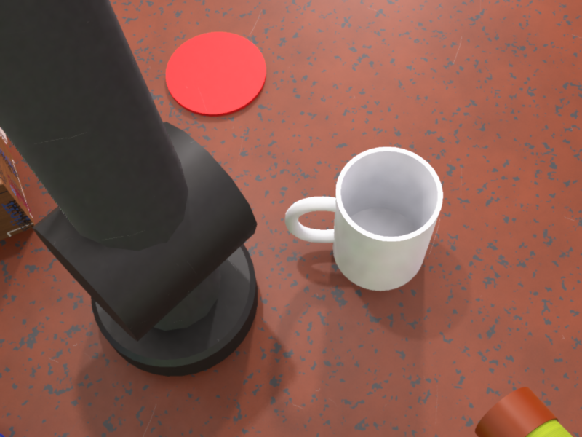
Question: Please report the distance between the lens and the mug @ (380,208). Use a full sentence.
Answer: The estimated depth of the mug @ (380,208) from the camera is 24.3 inches.

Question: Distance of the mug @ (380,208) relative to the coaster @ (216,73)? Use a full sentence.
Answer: The actual distance between the coaster @ (216,73) and the mug @ (380,208) is close to 7.7 inches.

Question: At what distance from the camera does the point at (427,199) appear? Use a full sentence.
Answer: The range from the camera to the point at (427,199) is 21.9 inches.

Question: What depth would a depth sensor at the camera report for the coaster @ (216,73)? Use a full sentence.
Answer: Measured from the camera, the coaster @ (216,73) is 26.7 inches away.

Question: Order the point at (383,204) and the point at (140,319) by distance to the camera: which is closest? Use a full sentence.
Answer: Comparing the point at (383,204) and the point at (140,319), the smaller distance from the camera belongs to the point at (140,319).

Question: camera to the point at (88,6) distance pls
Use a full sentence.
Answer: The depth of the point at (88,6) is 12.2 inches.

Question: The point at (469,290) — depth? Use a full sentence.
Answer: Looking through the camera, the point at (469,290) is about 23.2 inches away.

